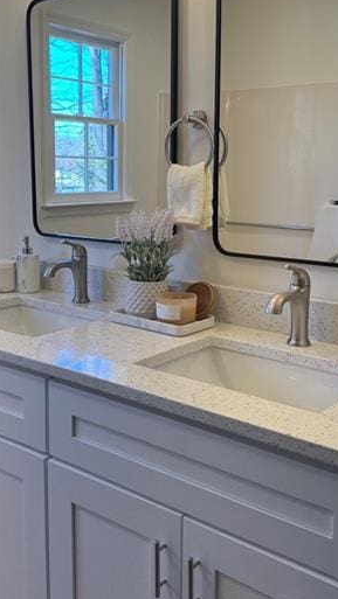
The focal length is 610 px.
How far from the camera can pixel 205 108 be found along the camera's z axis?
5.50 feet

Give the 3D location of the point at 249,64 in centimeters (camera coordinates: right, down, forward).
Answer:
(21, -61, 157)

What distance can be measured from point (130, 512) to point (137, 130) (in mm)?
1090

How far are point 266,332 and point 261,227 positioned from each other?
28 cm

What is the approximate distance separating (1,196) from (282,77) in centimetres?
119

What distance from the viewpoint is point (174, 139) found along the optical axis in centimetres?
175

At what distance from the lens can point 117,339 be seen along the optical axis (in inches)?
61.2

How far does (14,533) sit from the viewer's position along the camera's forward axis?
1.58 metres

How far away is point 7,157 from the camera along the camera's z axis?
7.26 ft

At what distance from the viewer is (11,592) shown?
5.32 feet

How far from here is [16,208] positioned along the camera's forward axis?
2223 mm

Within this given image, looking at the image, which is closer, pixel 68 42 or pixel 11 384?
pixel 11 384

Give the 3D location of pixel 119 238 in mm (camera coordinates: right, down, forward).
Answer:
(-146, -181, 1807)

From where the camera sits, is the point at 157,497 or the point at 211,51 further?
the point at 211,51

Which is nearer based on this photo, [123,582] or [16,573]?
[123,582]

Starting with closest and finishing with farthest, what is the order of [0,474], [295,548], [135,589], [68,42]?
[295,548] → [135,589] → [0,474] → [68,42]

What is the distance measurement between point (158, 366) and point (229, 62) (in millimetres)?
824

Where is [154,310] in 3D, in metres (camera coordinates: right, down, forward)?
(-0.04, 0.03, 1.69)

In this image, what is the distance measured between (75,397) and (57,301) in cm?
70

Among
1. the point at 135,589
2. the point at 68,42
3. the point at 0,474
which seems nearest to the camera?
the point at 135,589

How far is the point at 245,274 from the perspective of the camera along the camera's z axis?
1693 millimetres

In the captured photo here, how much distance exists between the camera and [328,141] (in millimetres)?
1479

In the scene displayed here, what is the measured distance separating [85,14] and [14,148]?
55cm
